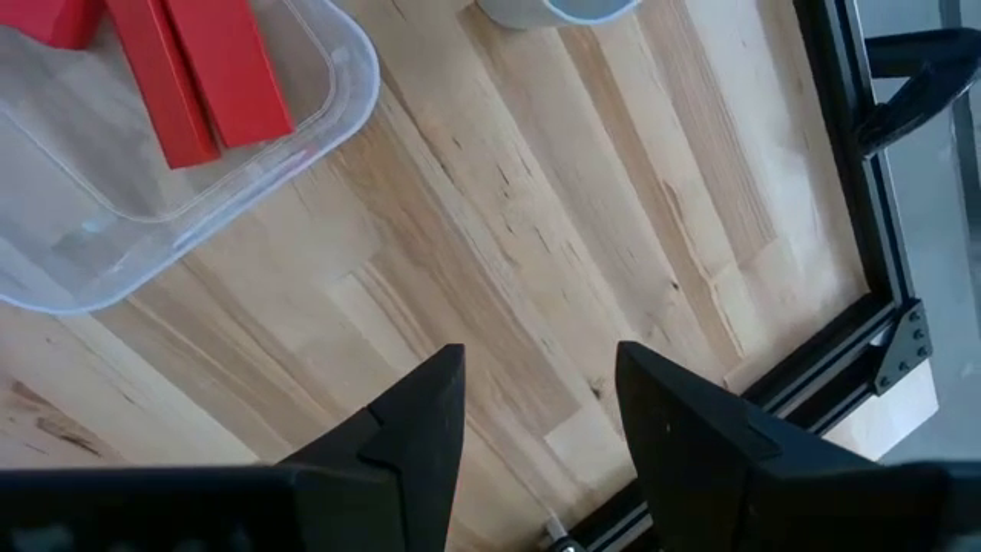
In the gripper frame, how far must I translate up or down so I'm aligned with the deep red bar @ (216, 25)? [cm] up by 8.1 cm
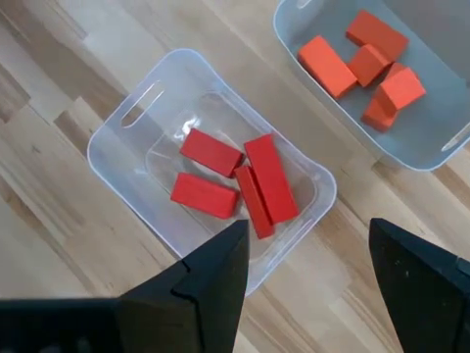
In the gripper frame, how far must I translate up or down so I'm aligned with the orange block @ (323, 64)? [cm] up by 5.0 cm
